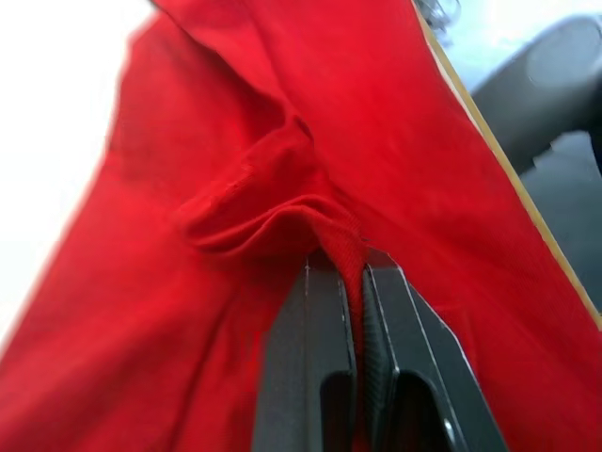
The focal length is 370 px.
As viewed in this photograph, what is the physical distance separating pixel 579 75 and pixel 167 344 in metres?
0.36

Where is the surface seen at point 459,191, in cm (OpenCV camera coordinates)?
(4.9, -1.0, 11.3)

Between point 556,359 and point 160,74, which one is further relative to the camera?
point 160,74

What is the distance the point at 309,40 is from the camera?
145 millimetres

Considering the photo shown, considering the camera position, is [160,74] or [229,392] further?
[160,74]

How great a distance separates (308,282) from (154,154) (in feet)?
0.29

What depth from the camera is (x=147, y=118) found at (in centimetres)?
14.0

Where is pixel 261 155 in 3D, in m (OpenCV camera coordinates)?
(-0.011, -0.019, 0.104)

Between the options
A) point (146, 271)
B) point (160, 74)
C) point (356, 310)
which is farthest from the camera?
point (160, 74)

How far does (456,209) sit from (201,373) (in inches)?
3.28

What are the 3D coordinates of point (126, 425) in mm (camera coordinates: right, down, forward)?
(-39, 45, 82)

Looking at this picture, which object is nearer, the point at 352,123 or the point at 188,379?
the point at 188,379

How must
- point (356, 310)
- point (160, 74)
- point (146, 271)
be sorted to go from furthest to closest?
point (160, 74) > point (146, 271) > point (356, 310)

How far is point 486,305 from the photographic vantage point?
9.5 cm

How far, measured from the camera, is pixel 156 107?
0.463ft

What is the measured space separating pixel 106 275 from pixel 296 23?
0.12 meters

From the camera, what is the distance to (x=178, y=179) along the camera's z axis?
0.408 ft

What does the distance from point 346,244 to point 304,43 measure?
0.10 m

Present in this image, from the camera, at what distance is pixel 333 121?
12.3 centimetres

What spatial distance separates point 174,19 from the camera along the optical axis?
0.15m

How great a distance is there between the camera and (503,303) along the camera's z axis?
0.315ft

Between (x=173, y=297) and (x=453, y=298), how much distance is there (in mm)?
73

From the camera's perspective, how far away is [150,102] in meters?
0.14
